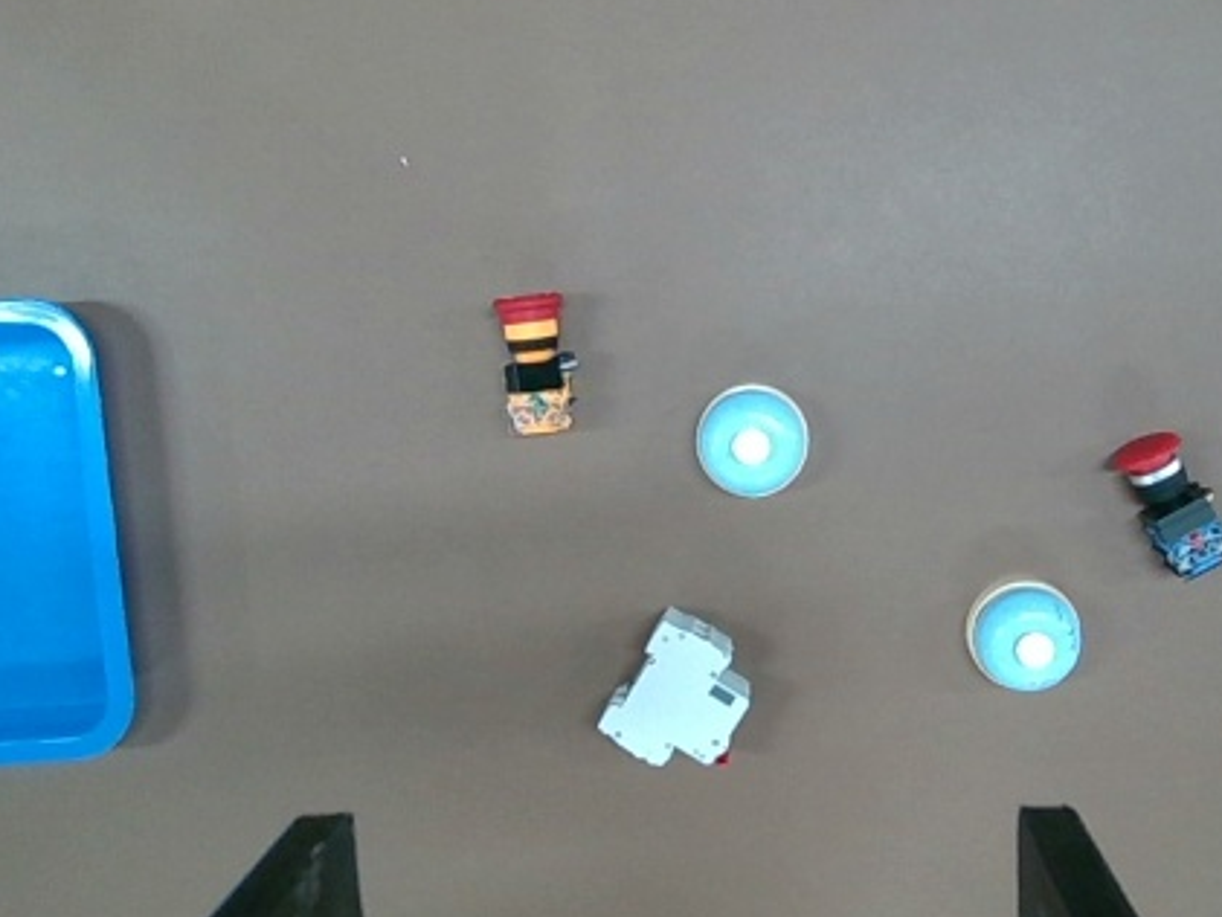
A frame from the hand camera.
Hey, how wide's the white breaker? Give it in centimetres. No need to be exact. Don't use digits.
Six centimetres
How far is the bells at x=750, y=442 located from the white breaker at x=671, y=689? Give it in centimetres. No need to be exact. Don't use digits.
Fifteen centimetres
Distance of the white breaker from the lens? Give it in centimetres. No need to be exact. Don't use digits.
Sixty-three centimetres
